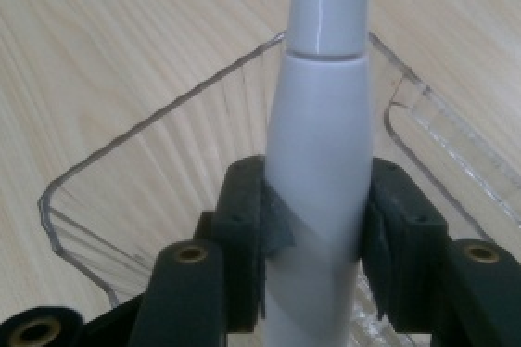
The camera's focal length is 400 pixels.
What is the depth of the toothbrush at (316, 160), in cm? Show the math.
Real size ≈ 2.3 cm
Edge pixels: (266, 160), (371, 162)
Size in the image = √((371 − 266)² + (162 − 160)²) = 105 px
Depth = focal length × real size ÷ size in the image = 400 × 2.3 ÷ 105 = 8.8 cm
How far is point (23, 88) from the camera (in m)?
0.235
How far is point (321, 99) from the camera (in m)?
0.078
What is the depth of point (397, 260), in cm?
7.5
